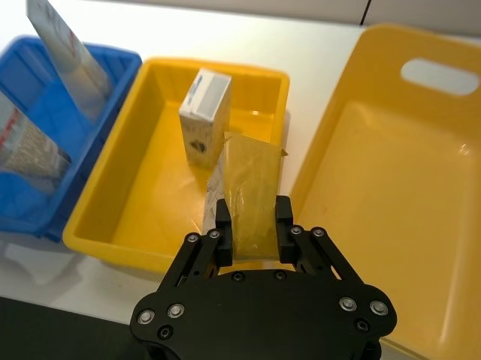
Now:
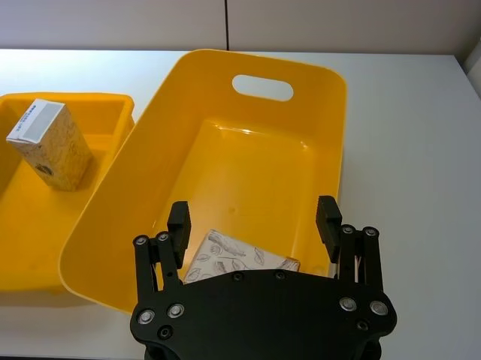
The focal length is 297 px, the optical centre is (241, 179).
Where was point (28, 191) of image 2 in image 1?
[166, 164]
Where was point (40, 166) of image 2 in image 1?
[195, 142]
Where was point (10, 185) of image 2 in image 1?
[148, 155]
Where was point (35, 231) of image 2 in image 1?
[178, 208]
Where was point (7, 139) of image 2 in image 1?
[180, 112]
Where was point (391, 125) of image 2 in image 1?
out of view
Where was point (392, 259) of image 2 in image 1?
out of view
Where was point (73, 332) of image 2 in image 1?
hidden
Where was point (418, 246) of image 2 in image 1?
out of view
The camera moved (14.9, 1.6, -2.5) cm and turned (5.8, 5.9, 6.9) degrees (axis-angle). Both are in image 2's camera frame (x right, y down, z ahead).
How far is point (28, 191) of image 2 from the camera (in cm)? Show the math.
Same point in image 1: (166, 164)
Lens distortion: small
With the camera's turn undone = (166, 164) rotated by (-5.8, -5.9, -6.9) degrees = (133, 205)
Disparity in x = 133 - 28 = 105 px
Pixels from centre = 133 - 241 = -108 px
Depth = (focal length × move right - pixels from centre × move ahead) / disparity = (297 × 14.9 - (-108) × (-2.5)) / 105 = (4425.3 - 270) / 105 = 4155.3 / 105 = 39.6 cm
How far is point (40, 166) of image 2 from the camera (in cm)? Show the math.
Same point in image 1: (195, 142)
Lens distortion: small
With the camera's turn undone = (195, 142) rotated by (-5.8, -5.9, -6.9) degrees = (161, 179)
Disparity in x = 161 - 40 = 121 px
Pixels from centre = 161 - 241 = -80 px
Depth = (focal length × move right - pixels from centre × move ahead) / disparity = (297 × 14.9 - (-80) × (-2.5)) / 121 = (4425.3 - 200) / 121 = 4225.3 / 121 = 34.9 cm
